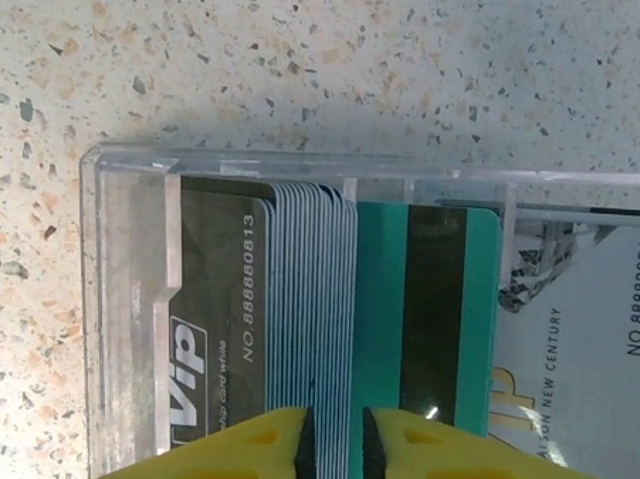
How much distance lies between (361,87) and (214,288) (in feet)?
0.270

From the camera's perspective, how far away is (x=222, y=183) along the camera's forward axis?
100 mm

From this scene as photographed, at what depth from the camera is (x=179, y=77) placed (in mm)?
142

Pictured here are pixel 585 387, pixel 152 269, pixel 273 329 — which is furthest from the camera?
pixel 152 269

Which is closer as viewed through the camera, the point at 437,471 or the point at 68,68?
the point at 437,471

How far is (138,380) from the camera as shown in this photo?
14.8 centimetres

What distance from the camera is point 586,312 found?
116 millimetres

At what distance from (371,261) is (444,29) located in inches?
3.67

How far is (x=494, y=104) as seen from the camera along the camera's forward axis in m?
0.173

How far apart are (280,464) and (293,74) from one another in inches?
4.30

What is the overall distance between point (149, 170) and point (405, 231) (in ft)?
0.234

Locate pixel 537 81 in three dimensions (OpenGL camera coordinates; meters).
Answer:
(0.070, 0.051, -0.177)

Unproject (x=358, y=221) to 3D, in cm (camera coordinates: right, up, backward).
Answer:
(0.7, 0.3, -10.4)

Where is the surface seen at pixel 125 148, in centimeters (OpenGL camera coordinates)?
(-4.9, 2.3, -14.0)

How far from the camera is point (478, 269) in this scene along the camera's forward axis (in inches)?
4.13

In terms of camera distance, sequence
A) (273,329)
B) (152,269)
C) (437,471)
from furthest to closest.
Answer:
1. (152,269)
2. (273,329)
3. (437,471)

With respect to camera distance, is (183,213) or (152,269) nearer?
(183,213)

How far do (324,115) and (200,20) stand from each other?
0.134 ft

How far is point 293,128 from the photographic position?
0.504 feet

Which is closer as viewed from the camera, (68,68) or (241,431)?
(241,431)

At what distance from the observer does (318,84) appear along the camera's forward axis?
0.154 meters

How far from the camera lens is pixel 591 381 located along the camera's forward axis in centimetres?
11.7

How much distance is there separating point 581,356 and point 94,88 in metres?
0.128
